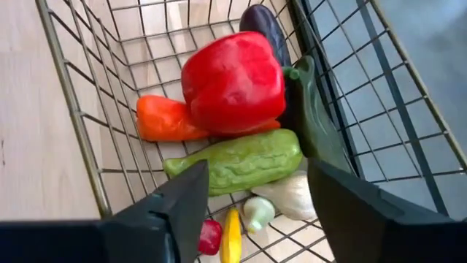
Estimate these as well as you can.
Suppose a haze effect is added that grows stronger toward the top of the picture; which of the green cucumber or the orange carrot looks hazier? Answer: The orange carrot.
Seen from in front of a backlit sign showing this photo, does the purple eggplant appear to the left or right of the orange carrot? Answer: Right.
If the orange carrot is tapped gently on its left side as the camera sees it, so it shifts a bit, are the purple eggplant and the orange carrot closer together or further apart afterwards? Answer: Closer together.
